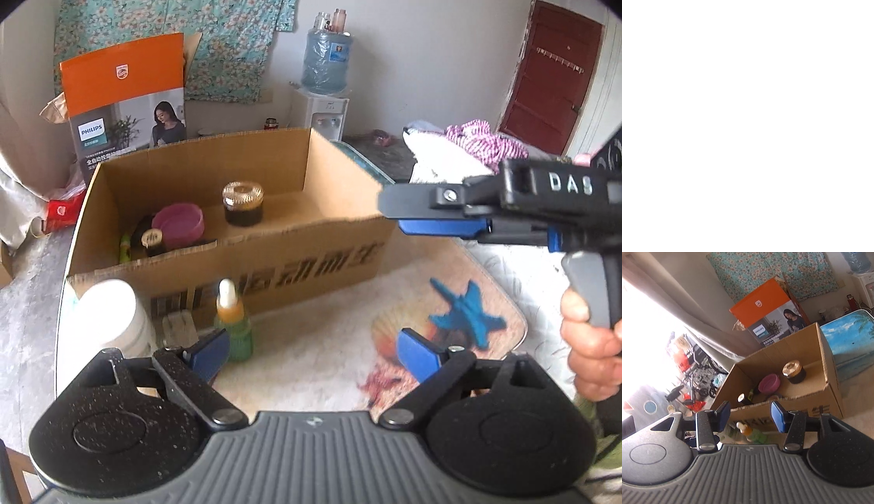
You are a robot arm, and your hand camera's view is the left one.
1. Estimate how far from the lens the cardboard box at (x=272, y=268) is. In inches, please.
Close to 10.2 in.
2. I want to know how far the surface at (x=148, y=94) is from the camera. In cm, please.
About 75.8 cm.
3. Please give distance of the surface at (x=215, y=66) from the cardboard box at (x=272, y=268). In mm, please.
Approximately 1609 mm.
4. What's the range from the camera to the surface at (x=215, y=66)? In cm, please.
Approximately 128.3 cm.
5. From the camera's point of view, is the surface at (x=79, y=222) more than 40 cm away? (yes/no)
no
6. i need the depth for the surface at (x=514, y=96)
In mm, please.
Somewhere near 2058 mm.
